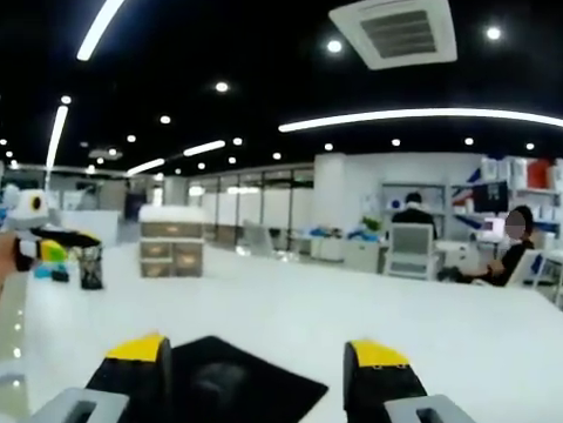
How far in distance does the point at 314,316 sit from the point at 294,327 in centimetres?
8.3

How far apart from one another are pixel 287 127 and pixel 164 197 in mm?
3581

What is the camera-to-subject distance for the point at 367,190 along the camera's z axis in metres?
5.20

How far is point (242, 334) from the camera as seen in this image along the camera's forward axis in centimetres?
44.5

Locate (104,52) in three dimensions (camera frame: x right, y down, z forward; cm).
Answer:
(-196.1, -189.8, 187.5)

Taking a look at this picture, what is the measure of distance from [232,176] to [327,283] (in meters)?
5.39

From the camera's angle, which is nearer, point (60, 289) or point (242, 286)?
point (60, 289)

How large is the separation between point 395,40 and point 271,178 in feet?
15.08

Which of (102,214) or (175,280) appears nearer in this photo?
(175,280)

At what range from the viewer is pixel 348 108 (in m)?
3.67

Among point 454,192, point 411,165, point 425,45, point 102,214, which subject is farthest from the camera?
point 411,165

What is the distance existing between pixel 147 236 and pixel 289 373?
64.0 cm

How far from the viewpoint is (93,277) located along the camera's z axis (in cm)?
55.9

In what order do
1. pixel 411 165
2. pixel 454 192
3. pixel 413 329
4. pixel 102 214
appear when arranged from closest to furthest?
pixel 413 329
pixel 102 214
pixel 454 192
pixel 411 165

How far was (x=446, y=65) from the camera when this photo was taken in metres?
2.05

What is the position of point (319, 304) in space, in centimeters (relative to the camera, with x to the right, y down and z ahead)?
(10.8, 25.4, 64.3)

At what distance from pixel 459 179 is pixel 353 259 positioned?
3.35 m

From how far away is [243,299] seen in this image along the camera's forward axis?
663mm

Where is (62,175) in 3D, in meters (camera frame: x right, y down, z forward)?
(-6.287, -1.179, 5.087)

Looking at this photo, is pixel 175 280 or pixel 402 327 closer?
pixel 402 327

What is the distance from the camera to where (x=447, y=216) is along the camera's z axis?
4005 millimetres

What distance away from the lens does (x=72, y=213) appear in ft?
3.16

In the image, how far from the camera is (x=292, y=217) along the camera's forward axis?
5907 millimetres
